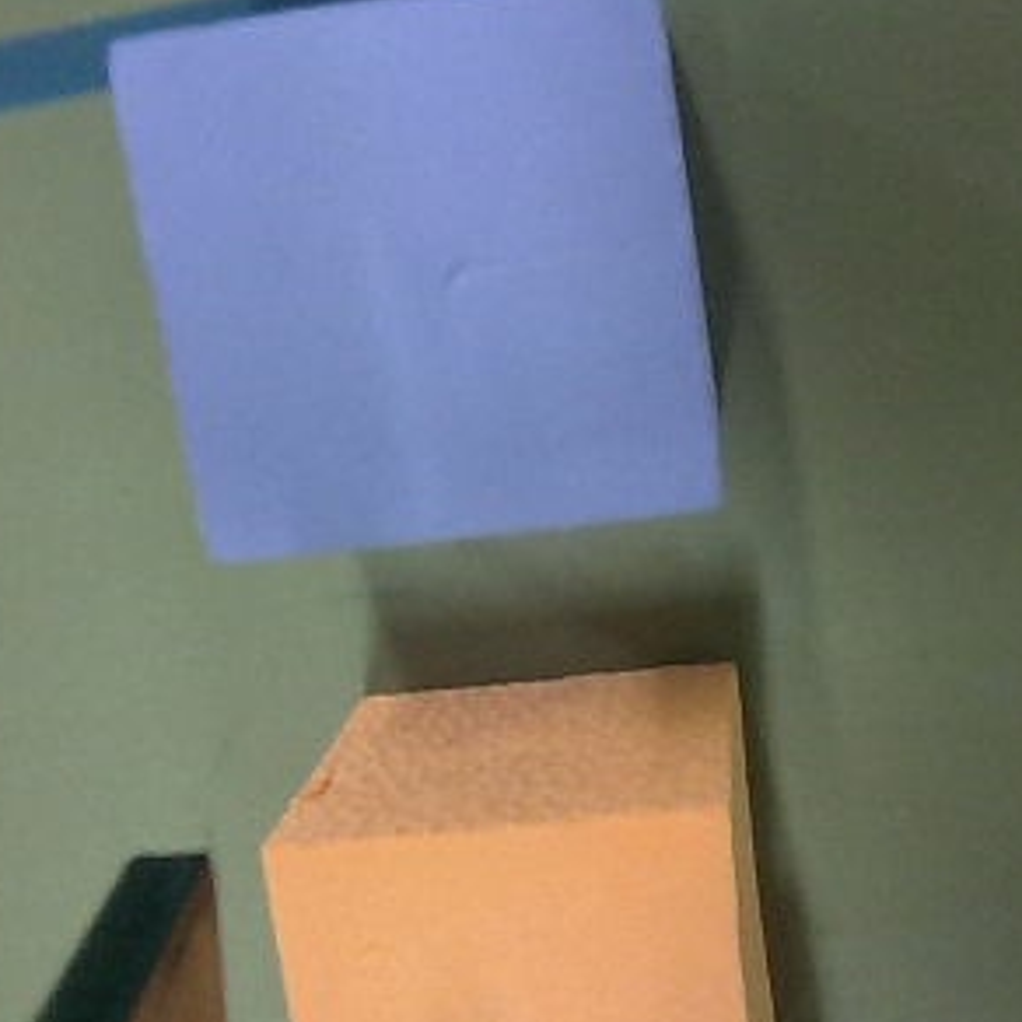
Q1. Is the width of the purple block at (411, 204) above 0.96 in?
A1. yep

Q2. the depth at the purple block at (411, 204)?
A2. The depth of the purple block at (411, 204) is 7.1 in.

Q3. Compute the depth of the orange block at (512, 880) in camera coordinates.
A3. From the viewpoint of this photo, the orange block at (512, 880) is 7.9 in away.

